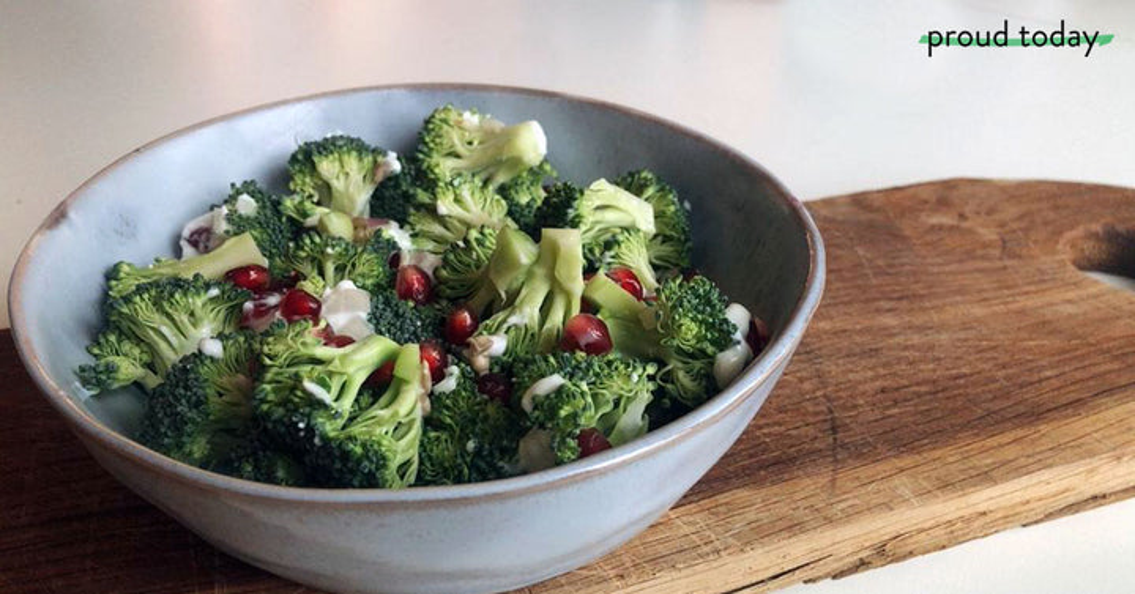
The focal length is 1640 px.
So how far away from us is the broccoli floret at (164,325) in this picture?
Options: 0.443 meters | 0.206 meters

0.443 meters

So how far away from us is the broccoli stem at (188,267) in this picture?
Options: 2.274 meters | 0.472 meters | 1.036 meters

0.472 meters

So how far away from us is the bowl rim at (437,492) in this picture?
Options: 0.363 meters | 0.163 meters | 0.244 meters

0.363 meters

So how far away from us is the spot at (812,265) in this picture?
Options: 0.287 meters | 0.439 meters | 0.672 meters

0.439 meters

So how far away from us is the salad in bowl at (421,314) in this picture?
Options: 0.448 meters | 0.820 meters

0.448 meters

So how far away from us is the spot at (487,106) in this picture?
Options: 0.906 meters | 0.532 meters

0.532 meters

